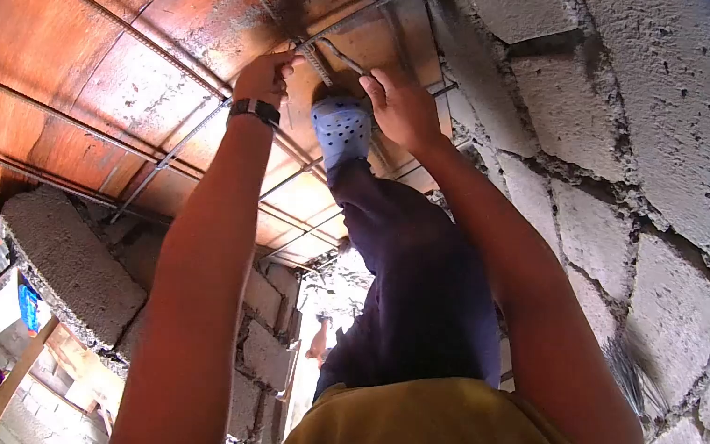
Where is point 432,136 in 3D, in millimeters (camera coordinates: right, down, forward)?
(106, -118, 373)

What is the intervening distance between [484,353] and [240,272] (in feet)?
0.968

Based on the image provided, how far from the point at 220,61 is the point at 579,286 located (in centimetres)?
82.7

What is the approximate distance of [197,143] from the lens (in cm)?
51.8

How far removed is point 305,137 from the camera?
2.118 ft

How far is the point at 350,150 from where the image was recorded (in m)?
0.618

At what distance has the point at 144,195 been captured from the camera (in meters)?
0.554

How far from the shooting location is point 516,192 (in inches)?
24.84

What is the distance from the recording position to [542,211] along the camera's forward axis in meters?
0.529

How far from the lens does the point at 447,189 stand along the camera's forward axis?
0.348m

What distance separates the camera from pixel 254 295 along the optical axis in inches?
34.70

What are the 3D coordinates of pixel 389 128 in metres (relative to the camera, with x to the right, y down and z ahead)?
(0.049, -0.131, 0.386)

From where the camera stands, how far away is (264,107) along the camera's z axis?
1.056ft

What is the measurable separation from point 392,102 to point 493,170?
47.9cm

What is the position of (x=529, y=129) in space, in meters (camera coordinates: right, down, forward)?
(0.299, -0.163, 0.409)
